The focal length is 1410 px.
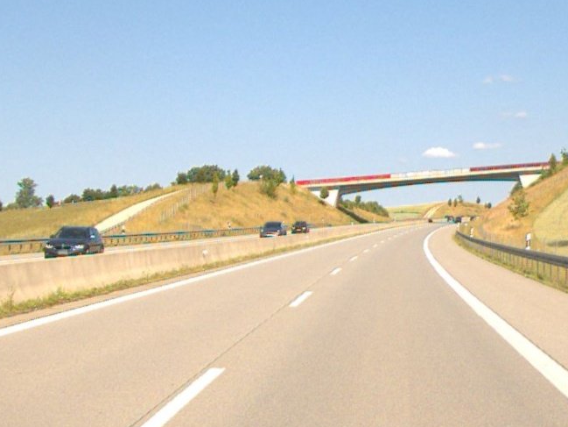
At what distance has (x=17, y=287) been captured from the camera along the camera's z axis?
25.6m

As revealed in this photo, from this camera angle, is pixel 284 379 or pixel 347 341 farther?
pixel 347 341

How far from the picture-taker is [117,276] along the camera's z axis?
3459 cm

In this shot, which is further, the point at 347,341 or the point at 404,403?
the point at 347,341

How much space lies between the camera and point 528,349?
18.0 m

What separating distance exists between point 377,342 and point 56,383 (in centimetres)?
610

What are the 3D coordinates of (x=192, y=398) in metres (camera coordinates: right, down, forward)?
(-0.81, 1.57, 12.76)

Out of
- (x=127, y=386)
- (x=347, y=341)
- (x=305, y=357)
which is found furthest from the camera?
(x=347, y=341)

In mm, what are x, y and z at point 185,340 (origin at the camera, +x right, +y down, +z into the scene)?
(-1297, 1605, 18903)

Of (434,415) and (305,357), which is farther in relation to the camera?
(305,357)

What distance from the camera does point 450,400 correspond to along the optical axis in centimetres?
1264

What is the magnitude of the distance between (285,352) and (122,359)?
2132 mm

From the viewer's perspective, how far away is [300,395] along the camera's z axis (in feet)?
42.5

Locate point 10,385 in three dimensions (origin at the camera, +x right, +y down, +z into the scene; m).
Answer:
(-2.59, 1.56, 13.78)

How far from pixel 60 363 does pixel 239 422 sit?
5201mm

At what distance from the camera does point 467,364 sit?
15953 millimetres

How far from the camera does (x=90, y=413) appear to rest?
1179 centimetres

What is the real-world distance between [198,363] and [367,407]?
420cm

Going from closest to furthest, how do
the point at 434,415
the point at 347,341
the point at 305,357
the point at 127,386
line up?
the point at 434,415, the point at 127,386, the point at 305,357, the point at 347,341

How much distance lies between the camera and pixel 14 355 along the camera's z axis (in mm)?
16846

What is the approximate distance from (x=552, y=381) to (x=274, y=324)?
27.9ft

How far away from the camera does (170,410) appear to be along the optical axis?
1186cm

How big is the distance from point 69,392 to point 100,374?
155cm
